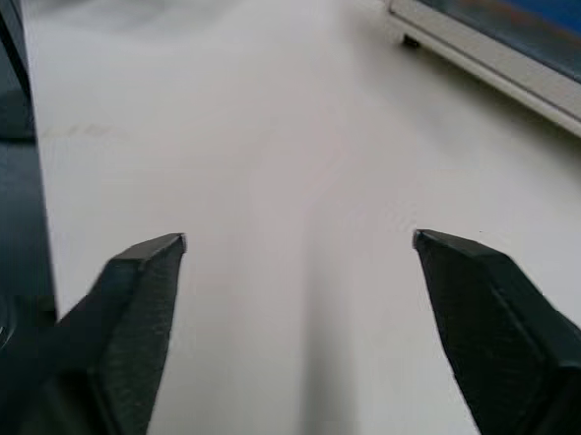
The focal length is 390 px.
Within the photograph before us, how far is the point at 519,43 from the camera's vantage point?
0.271 metres

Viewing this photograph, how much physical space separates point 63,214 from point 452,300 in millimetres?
188

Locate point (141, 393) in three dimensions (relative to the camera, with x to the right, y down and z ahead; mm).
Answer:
(-26, 31, 67)

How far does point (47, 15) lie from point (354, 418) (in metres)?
0.430

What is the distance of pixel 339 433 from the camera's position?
0.129m

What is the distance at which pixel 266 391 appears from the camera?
0.445ft

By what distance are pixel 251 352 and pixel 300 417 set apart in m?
0.028

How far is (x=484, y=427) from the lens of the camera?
2.74 inches

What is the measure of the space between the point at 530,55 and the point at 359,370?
25.1cm

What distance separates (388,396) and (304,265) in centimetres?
6.5

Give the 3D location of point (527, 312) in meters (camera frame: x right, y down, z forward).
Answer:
(0.038, 0.015, 0.062)

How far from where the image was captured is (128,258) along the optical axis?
75mm

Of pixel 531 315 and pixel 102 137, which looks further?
pixel 102 137

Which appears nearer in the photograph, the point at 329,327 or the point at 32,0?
the point at 329,327

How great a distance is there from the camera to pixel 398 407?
0.440ft

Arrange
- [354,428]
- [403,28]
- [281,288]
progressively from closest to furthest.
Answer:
[354,428], [281,288], [403,28]

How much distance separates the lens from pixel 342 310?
0.532ft

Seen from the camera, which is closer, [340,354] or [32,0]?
[340,354]

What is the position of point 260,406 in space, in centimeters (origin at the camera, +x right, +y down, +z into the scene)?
(-1.0, 6.4, 13.1)

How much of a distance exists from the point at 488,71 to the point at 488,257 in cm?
26.4

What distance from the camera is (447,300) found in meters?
0.084

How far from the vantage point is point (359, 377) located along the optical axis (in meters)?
0.143

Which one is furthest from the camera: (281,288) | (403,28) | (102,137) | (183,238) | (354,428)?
(403,28)
